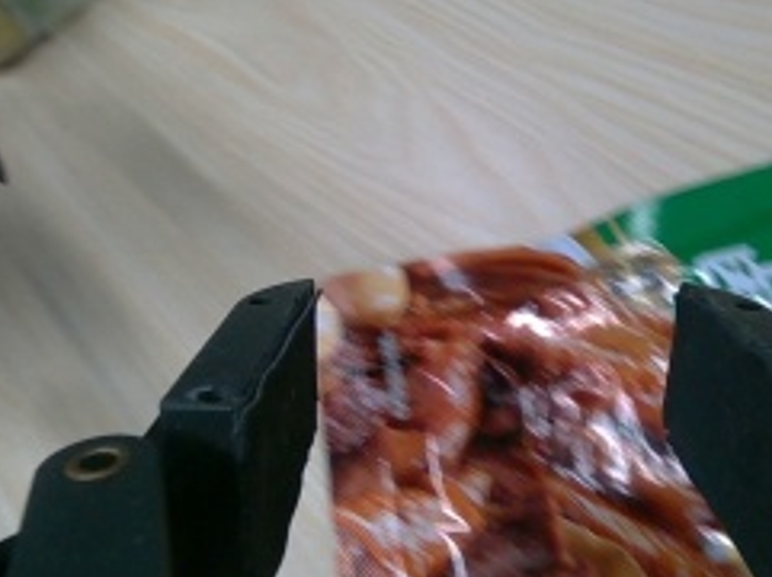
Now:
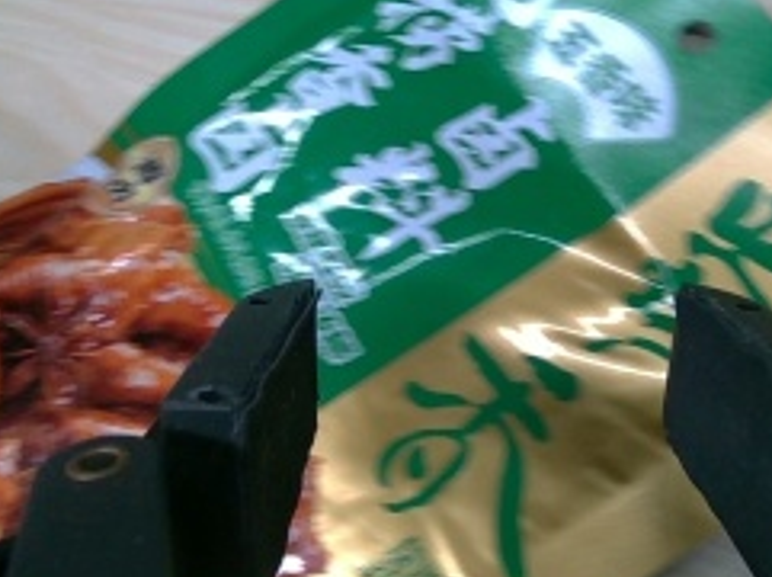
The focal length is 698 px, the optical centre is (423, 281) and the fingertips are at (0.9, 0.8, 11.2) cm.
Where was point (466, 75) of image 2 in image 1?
out of view
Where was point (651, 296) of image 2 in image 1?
out of view
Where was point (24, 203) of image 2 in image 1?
[503, 258]
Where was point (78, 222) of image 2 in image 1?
[571, 300]
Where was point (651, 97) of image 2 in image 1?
out of view
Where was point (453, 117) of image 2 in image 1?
out of view
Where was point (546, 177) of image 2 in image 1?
out of view
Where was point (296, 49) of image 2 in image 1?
out of view
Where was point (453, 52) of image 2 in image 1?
out of view
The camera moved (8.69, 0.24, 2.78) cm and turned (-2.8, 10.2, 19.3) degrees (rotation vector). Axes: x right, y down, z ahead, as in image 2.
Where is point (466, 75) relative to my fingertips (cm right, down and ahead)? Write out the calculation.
Match in image 1: out of view, so can't triangulate
Depth by eye ≈ 15.7 cm
Right of the camera = (x - centre x) · depth / focal length = (466 - 423) · 15.7 / 698 = 1.0 cm
Down from the camera = (y - centre y) · depth / focal length = (75 - 281) · 15.7 / 698 = -4.6 cm
From the fingertips = (right, down, depth) - fingertips = (1.0, -4.6, 15.7) - (0.9, 0.8, 11.2) = (0.1, -5.4, 4.5) cm
Is that point where the fingertips would close? no
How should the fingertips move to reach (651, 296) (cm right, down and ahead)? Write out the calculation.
Match in image 1: out of view, so can't triangulate
Depth by eye ≈ 13.4 cm
Right of the camera = (x - centre x) · depth / focal length = (651 - 423) · 13.4 / 698 = 4.4 cm
Down from the camera = (y - centre y) · depth / focal length = (296 - 281) · 13.4 / 698 = 0.3 cm
From the fingertips = (right, down, depth) - fingertips = (4.4, 0.3, 13.4) - (0.9, 0.8, 11.2) = (3.5, -0.5, 2.2) cm
Is that point where the fingertips would close? no
